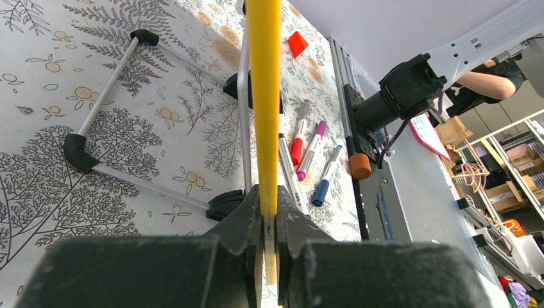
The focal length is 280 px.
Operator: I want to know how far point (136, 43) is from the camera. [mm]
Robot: 249 mm
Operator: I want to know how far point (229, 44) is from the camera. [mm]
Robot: 363 mm
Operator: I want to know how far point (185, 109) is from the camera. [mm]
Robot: 252 mm
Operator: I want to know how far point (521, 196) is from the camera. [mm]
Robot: 3044 mm
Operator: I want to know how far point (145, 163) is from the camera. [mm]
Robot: 199 mm
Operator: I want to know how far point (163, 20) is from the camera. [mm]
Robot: 293 mm
